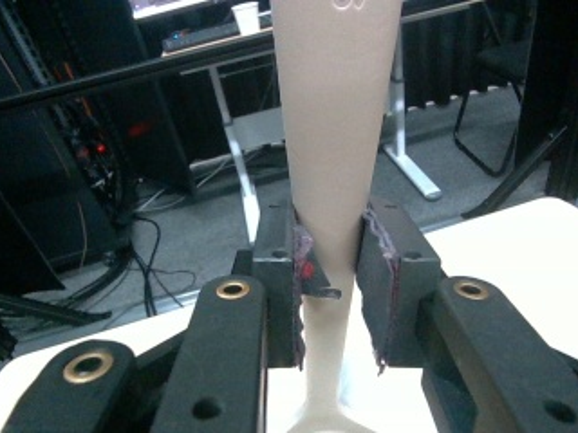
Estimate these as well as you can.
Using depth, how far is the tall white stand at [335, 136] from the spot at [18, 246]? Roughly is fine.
Best guess: 149 centimetres.
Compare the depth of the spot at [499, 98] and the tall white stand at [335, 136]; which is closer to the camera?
Pretty sure it's the tall white stand at [335, 136].
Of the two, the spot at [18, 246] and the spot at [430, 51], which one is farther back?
The spot at [430, 51] is the farther one.
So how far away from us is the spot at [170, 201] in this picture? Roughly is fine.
Around 193 centimetres.
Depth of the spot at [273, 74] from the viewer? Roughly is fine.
Roughly 169 centimetres.
